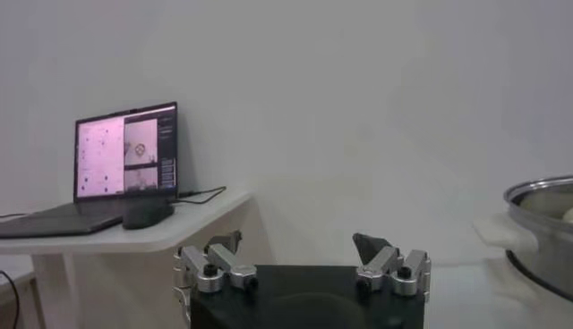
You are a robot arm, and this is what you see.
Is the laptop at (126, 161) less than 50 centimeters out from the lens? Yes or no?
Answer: no
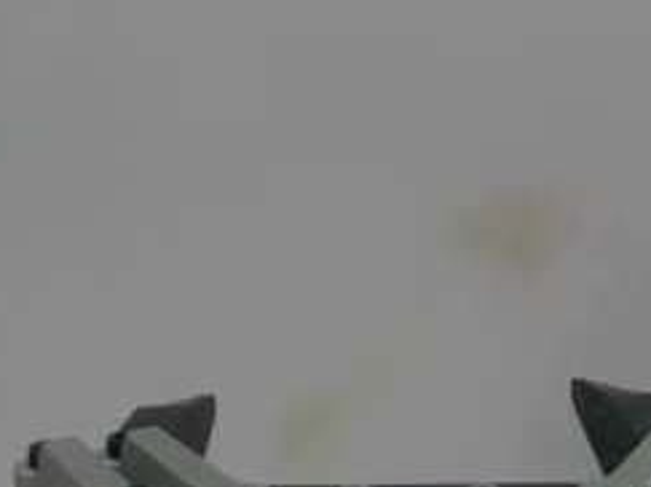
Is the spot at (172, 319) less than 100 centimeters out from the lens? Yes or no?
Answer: yes
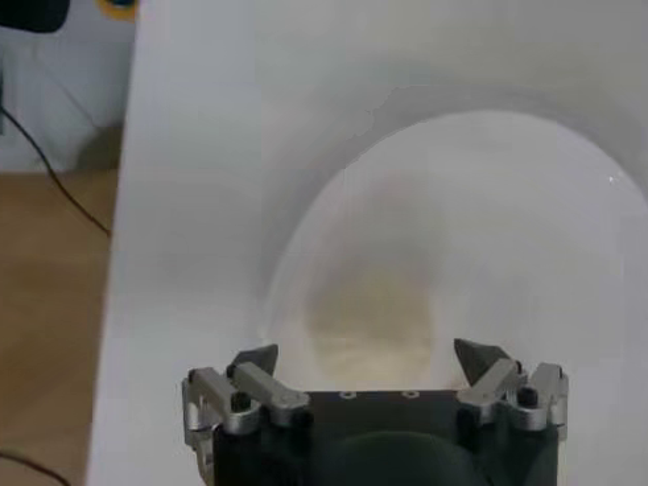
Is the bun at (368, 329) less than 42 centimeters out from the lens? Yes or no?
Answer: yes
